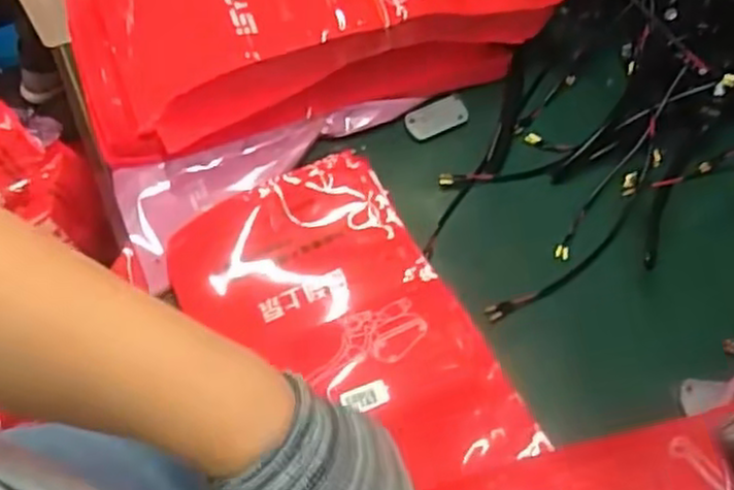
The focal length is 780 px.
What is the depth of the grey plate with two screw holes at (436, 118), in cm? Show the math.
Opposite edges: (407, 131), (466, 106)
True span: about 5.6 cm
Span in pixels = sqrt((466 - 407)^2 + (131 - 106)^2) = 64 px
Distance from the camera = focal length * true span / span in pixels = 780 * 5.6 / 64 = 68.2 cm
